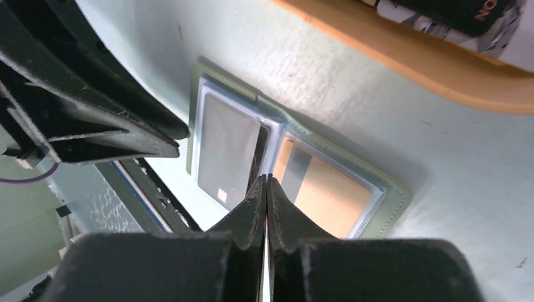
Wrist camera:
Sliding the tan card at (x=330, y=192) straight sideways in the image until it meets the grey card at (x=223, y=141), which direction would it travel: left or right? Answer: Left
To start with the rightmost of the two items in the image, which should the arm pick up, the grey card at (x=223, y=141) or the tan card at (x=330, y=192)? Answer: The tan card
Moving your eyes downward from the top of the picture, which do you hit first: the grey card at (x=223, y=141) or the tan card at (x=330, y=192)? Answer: The grey card
